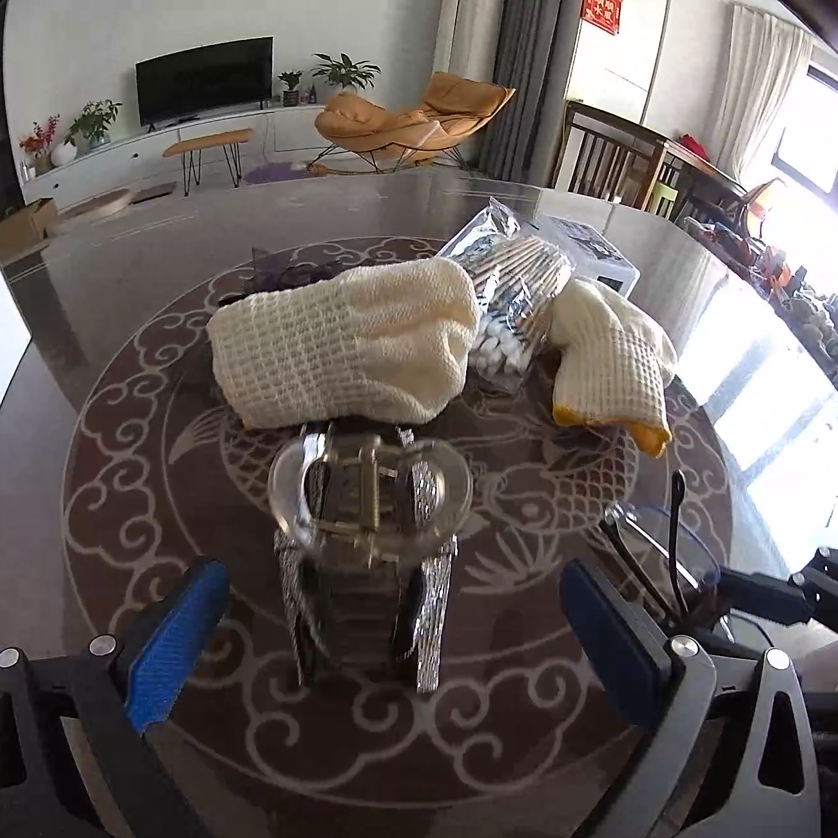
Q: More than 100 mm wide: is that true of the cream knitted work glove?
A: no
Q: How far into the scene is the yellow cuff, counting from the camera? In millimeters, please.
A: The depth is 149 mm.
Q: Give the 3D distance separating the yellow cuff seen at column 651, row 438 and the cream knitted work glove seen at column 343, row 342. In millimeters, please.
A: Estimated: 137 mm.
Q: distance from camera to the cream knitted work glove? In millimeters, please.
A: The cream knitted work glove sits about 133 mm away.
